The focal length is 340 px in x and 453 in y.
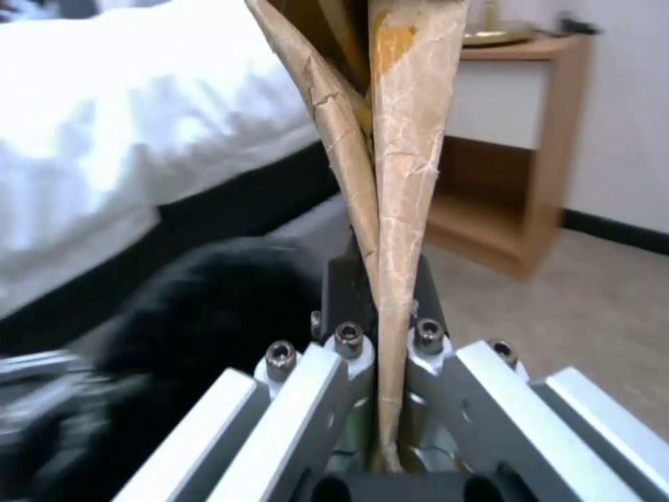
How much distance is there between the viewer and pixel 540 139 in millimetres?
787

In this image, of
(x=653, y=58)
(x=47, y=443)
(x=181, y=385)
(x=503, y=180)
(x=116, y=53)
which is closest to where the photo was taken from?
(x=47, y=443)

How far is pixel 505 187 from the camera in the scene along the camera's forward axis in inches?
45.14

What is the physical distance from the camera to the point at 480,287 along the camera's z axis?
3.026ft

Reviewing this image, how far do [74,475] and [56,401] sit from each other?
40 millimetres

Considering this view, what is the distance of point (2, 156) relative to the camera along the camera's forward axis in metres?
0.439

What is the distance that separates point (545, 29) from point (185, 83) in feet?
3.002

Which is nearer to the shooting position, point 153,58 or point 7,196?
point 7,196

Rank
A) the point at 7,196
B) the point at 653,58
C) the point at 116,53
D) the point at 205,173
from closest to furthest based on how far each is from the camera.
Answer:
the point at 7,196 < the point at 116,53 < the point at 205,173 < the point at 653,58

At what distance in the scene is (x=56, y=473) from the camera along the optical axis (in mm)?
209

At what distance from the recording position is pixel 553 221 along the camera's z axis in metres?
0.951

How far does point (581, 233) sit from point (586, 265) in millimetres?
159

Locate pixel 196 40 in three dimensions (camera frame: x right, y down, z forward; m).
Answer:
(-0.251, -0.285, 0.610)

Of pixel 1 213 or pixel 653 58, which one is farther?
pixel 653 58

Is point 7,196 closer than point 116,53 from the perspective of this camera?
Yes

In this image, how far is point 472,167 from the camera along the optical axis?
121.7 cm

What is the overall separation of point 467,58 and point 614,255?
0.606m

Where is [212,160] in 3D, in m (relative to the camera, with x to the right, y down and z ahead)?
(-0.234, -0.130, 0.647)

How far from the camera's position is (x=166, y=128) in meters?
0.572

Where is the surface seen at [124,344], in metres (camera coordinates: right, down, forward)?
(-0.152, 0.050, 0.243)

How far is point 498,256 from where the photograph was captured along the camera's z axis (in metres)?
0.950

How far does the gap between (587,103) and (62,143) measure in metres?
1.178

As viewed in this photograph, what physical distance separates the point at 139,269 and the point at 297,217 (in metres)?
0.368
